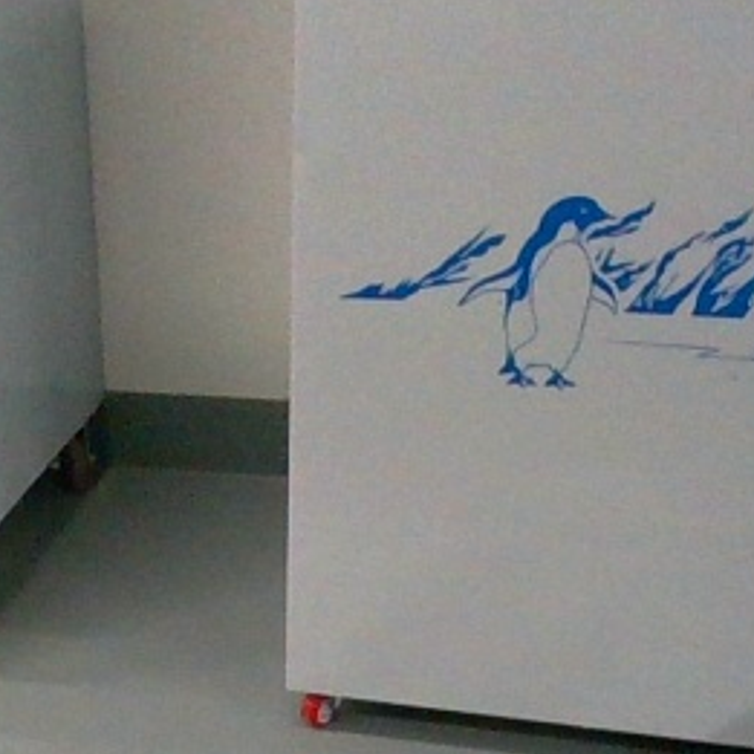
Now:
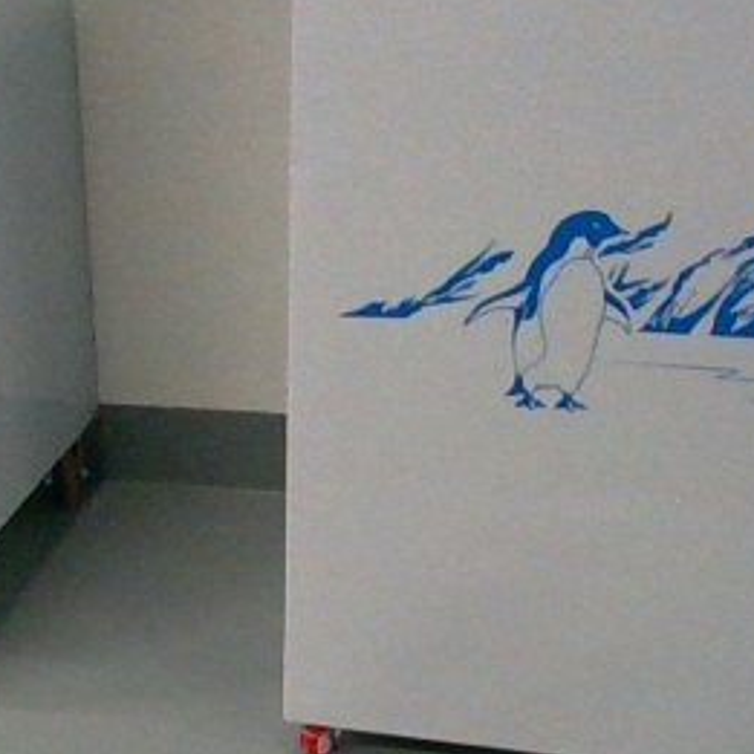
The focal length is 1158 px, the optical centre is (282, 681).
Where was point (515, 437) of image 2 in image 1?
[507, 414]
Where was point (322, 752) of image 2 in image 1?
[322, 721]
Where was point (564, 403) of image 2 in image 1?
[554, 380]
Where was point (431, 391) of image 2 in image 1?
[428, 373]
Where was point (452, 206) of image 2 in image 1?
[447, 192]
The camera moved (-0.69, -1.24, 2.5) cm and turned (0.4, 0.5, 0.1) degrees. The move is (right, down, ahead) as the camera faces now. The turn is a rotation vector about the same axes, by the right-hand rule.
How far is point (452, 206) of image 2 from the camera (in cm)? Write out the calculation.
In image 1: (447, 192)
Lens distortion: small
Corrected for the turn = (447, 192) rotated by (-0.4, -0.5, -0.1) degrees = (435, 202)
Shift in x = 435 − 452 = -17 px
Pixels from centre = 435 − 282 = 153 px
Depth = (focal length × move right − pixels from centre × move ahead) / shift = (1158 × (-0.69) − 153 × 2.5) / (-17) = (-799.02 − 382.5) / (-17) = -1181.52 / (-17) = 69.5 cm
